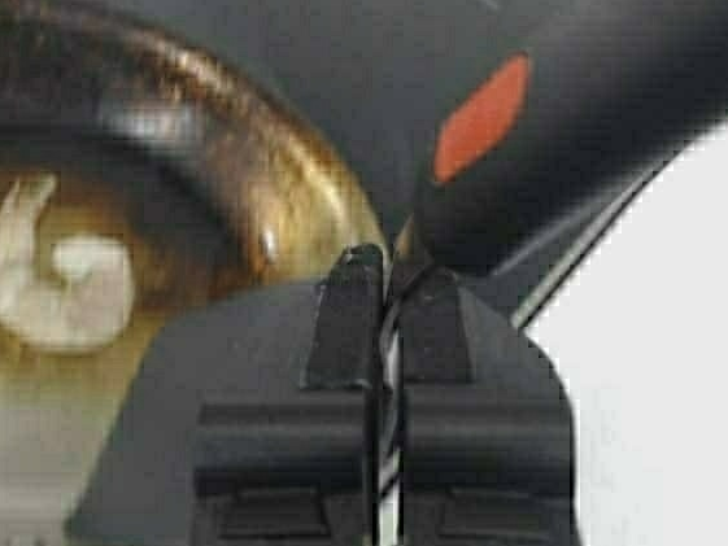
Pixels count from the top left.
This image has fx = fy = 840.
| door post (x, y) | no door post in view |
| can see the pan | yes |
